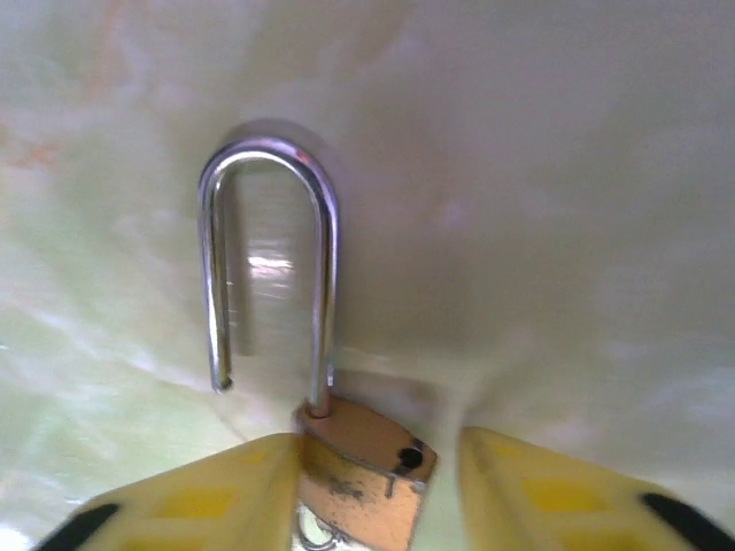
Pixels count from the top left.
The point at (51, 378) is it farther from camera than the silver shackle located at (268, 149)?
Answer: Yes
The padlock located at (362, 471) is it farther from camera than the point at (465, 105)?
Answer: Yes
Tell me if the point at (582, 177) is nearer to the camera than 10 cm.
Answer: Yes
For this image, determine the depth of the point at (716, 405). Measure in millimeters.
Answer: I'd estimate 76 mm.
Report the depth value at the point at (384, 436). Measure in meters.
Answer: The point at (384, 436) sits about 0.091 m away.
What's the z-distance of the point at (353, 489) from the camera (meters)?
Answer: The point at (353, 489) sits about 0.087 m away.
